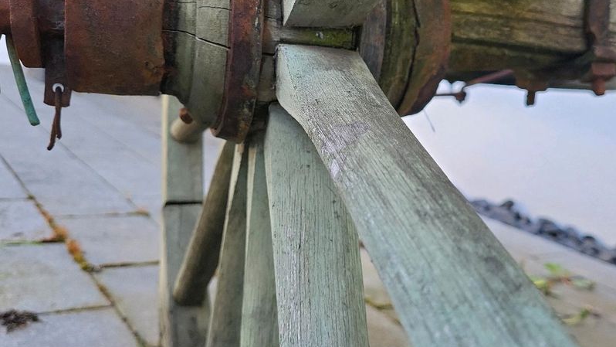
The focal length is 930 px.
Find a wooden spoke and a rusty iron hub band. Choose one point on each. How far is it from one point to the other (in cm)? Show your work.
Wooden spoke: pixel (205, 236), depth ≈ 113.9 cm
Rusty iron hub band: pixel (244, 19), depth ≈ 80.3 cm
Difference in the image plane ≈ 23.7 cm
Depth difference = 113.9 − 80.3 = 33.6 cm
Total distance = √(difference in the image plane² + depth difference²) = √(23.7² + 33.6²) = 41.1 cm
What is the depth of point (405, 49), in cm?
90.7
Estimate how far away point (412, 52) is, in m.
0.913
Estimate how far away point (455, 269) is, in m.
0.602
